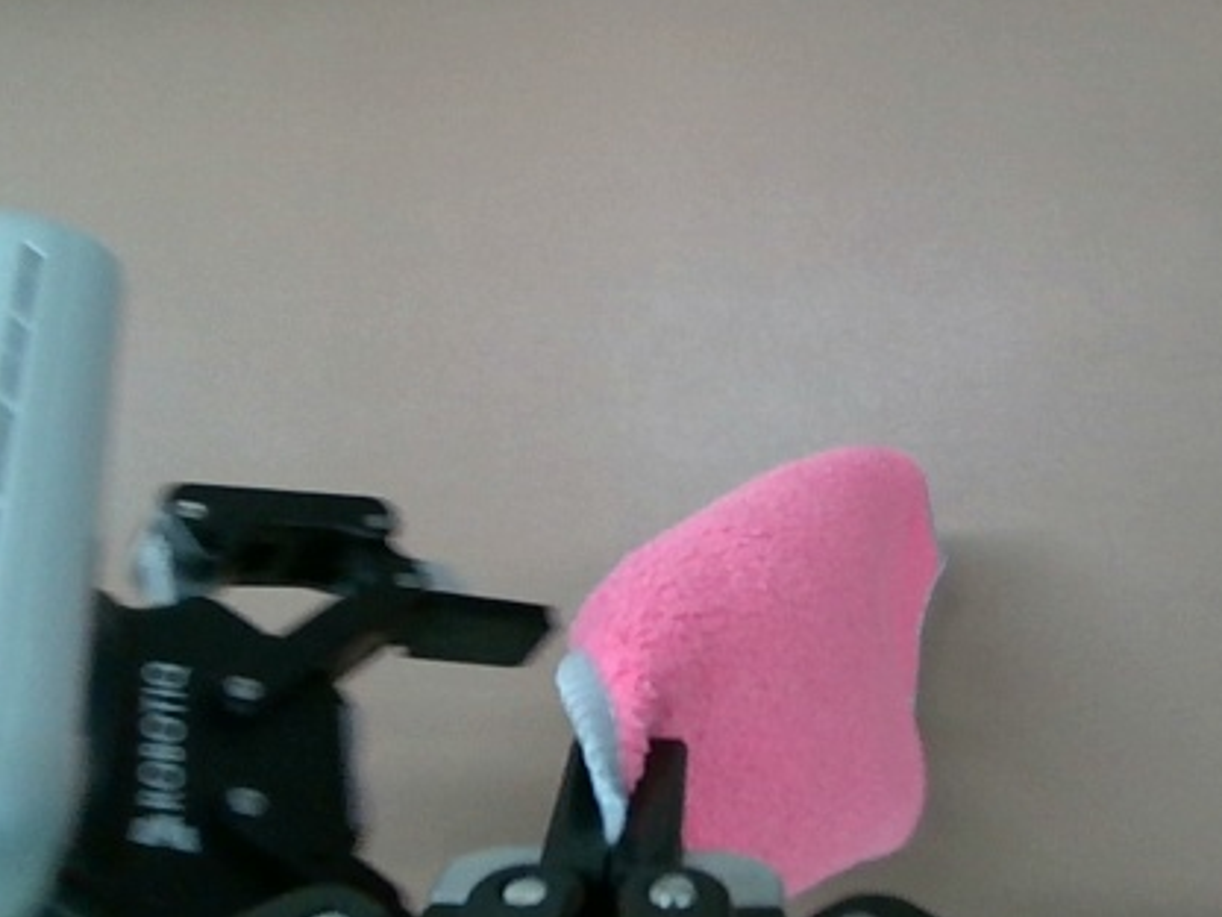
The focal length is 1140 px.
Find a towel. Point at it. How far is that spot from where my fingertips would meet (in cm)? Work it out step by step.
Where the fingertips would meet: at (634, 806), depth ≈ 16.4 cm
Towel: at (776, 686), depth ≈ 17.9 cm
Forward = object depth − fingertip depth = 17.9 − 16.4 = 1.5 cm
Right of the fingertips ≈ 2.1 cm
Down from the fingertips ≈ -1.4 cm
Total distance = √(forward² + right² + down²) = √(1.5² + 2.1² + (-1.4)²) = 2.9 cm
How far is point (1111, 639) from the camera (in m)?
0.498
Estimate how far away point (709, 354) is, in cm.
56.6
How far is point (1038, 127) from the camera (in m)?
0.538
